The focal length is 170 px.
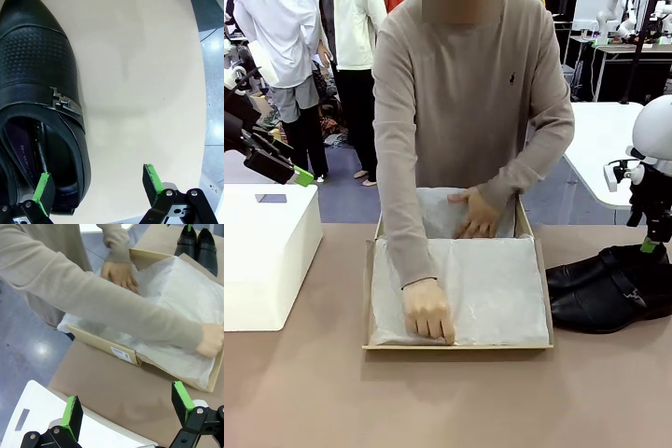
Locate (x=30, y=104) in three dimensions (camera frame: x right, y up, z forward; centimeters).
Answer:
(-6.6, 0.7, 12.7)

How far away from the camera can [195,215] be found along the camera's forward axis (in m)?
0.075

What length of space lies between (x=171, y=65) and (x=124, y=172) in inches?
6.95

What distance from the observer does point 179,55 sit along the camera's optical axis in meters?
0.229

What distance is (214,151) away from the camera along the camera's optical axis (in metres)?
1.332

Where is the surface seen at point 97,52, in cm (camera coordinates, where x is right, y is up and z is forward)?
(-1.8, 7.8, 21.3)

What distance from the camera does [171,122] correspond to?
24.9 centimetres

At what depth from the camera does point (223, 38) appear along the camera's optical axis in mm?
1143

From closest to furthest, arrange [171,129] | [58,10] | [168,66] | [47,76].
1. [47,76]
2. [58,10]
3. [168,66]
4. [171,129]

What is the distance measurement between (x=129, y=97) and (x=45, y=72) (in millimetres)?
121

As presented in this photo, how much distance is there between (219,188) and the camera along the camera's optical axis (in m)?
0.467

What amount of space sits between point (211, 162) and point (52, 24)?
1.651 m

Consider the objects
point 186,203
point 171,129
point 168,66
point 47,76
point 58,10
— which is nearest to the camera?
point 186,203

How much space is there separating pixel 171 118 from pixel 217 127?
1338 mm

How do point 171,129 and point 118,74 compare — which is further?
point 171,129

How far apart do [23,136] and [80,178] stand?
0.229 ft

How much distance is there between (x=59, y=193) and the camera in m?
0.161

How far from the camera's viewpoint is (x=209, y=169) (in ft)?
4.481

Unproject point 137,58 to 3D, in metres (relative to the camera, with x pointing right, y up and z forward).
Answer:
(0.036, 0.072, 0.222)

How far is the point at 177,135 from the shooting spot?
0.838 feet

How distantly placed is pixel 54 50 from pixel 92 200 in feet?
0.780

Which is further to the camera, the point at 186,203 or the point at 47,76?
the point at 47,76

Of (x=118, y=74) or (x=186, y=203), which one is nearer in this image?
(x=186, y=203)
